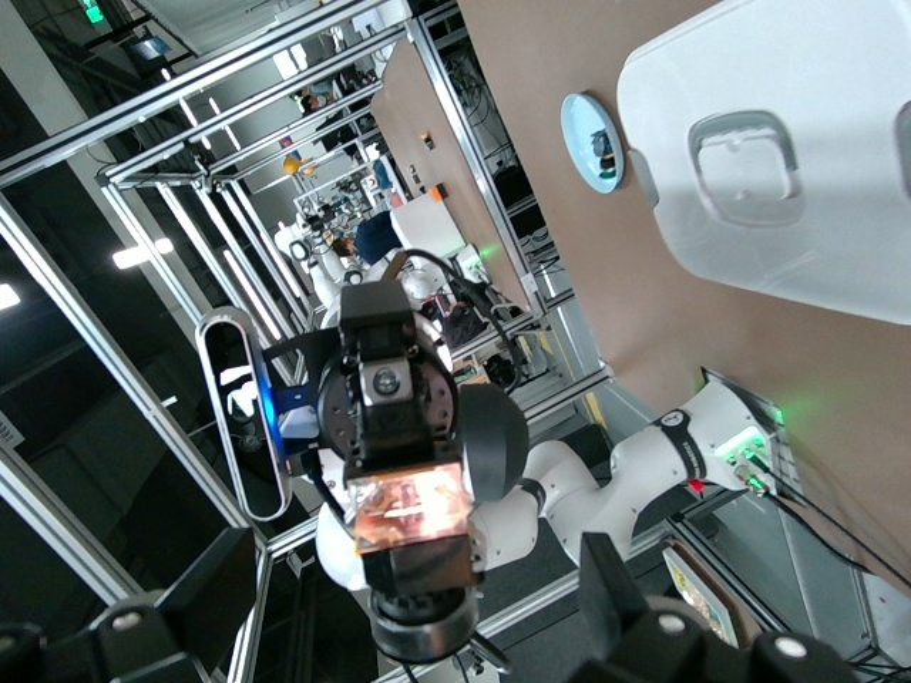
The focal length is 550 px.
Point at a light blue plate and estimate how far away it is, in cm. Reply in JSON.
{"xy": [584, 117], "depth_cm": 96.1}
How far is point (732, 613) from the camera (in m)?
1.62
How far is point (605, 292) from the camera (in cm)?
135.7
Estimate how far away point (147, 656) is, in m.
0.10
